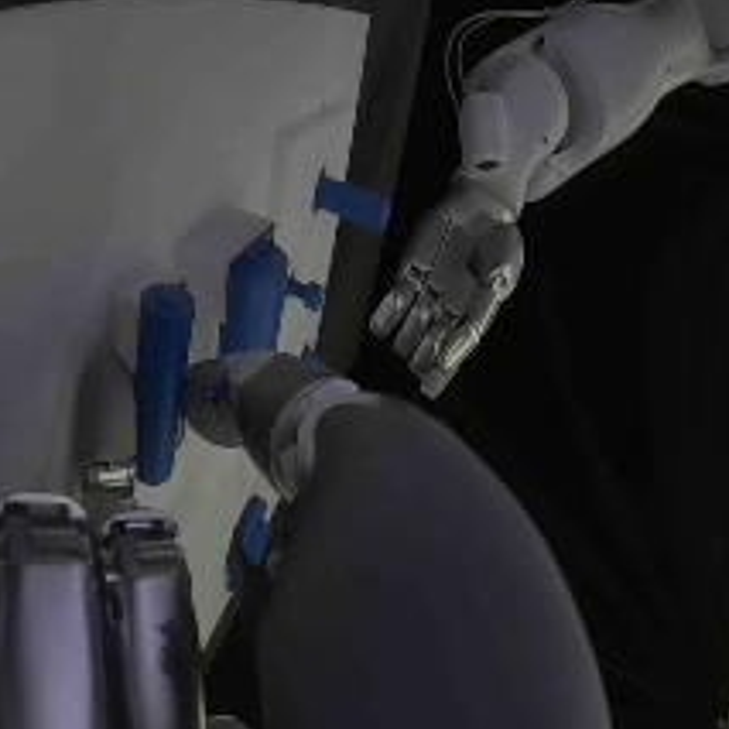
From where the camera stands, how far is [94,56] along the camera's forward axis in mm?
84

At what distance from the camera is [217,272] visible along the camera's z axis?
14.0 cm

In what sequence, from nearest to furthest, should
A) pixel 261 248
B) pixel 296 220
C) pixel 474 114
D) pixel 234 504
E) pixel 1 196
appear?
pixel 1 196 → pixel 261 248 → pixel 296 220 → pixel 234 504 → pixel 474 114

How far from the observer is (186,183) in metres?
0.135

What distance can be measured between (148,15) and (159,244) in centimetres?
5.4

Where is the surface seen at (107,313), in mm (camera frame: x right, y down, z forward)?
(-69, -13, 112)

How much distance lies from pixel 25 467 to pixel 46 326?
0.030 meters

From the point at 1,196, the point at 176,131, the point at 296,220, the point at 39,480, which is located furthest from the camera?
the point at 296,220

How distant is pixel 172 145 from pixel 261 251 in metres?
0.045

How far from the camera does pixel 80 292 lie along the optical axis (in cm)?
9.8

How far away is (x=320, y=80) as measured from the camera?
23.2 centimetres

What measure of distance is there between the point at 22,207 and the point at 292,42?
0.477 ft

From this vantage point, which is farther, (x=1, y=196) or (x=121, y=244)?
(x=121, y=244)

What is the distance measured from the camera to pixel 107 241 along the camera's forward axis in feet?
0.343

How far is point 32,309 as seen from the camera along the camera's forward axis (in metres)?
0.083

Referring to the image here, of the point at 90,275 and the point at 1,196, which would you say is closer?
the point at 1,196

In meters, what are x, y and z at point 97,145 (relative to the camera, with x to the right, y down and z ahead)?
(-0.059, -0.044, 0.092)

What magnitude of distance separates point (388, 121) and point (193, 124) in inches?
15.16

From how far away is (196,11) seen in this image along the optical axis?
0.116 m

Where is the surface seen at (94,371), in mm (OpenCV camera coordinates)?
(-72, 0, 109)

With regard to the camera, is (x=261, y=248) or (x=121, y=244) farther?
(x=261, y=248)

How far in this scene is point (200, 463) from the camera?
0.707ft

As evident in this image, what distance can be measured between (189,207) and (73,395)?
6.4 centimetres
